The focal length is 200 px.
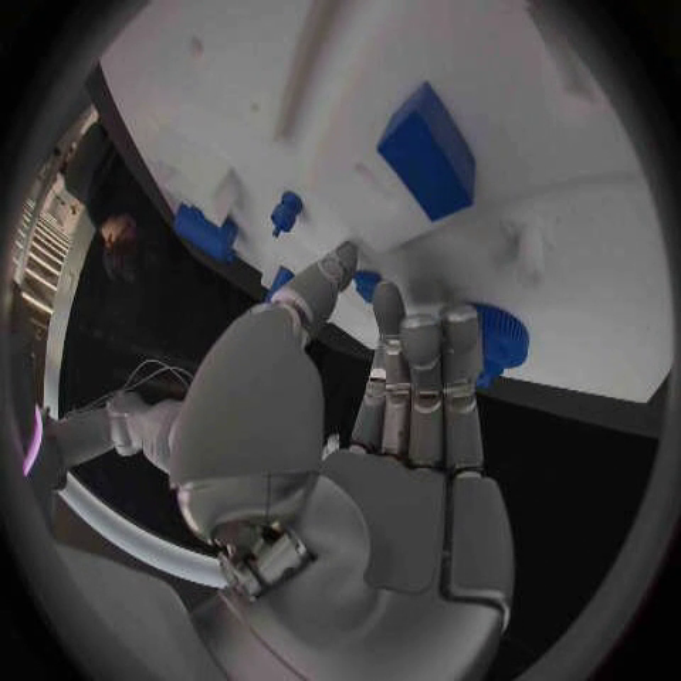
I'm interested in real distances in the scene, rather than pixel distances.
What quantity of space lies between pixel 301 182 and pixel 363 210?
1.46 inches

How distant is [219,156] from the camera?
8.4cm

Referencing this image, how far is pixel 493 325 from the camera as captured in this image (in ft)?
0.292

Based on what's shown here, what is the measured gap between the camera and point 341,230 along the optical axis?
0.350 feet

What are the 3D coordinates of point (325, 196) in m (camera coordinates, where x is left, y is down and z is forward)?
(0.008, -0.053, 0.079)

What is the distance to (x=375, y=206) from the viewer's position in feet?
0.236

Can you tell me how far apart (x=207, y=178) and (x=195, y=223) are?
2.95 inches

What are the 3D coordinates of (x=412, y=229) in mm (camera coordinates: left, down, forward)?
(-28, -37, 73)

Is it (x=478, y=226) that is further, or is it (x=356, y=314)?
(x=356, y=314)

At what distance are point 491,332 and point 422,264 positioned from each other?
0.164 ft

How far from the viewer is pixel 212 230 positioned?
0.144 metres

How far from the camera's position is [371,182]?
0.206 feet

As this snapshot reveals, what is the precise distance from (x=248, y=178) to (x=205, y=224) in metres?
0.083

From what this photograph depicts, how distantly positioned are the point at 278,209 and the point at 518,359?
0.165 m

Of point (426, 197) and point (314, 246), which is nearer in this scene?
point (426, 197)

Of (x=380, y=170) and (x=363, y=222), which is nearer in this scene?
(x=380, y=170)

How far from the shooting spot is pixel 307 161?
0.235ft

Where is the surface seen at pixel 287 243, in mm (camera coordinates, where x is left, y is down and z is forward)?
(44, -61, 140)

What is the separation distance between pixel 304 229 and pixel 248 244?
10.7 centimetres

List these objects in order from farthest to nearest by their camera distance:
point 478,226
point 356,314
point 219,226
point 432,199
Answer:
point 356,314, point 219,226, point 478,226, point 432,199

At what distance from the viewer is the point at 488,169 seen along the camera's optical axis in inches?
1.41

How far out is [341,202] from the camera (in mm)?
79

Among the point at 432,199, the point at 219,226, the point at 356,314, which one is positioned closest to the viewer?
the point at 432,199
